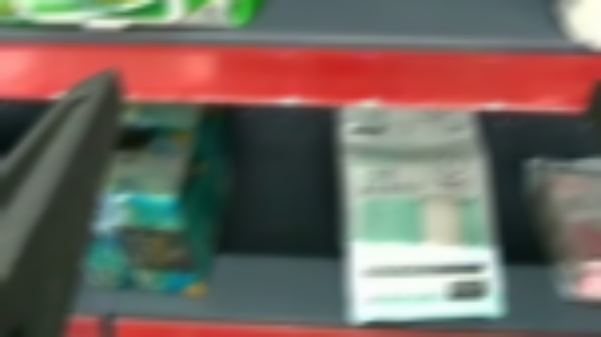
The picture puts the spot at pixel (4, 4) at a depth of 404 millimetres.
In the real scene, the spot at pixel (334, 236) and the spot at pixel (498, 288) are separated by 203 millimetres, point to point.
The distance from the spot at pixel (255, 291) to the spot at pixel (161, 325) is 109 millimetres.
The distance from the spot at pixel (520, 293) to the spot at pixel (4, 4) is 614 millimetres.
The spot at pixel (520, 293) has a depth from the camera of 726 millimetres.
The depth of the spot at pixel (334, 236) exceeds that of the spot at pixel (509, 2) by 327 millimetres.
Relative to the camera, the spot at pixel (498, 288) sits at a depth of 691 millimetres.
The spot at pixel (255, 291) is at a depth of 718 millimetres.
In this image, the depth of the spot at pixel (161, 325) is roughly 685 millimetres.
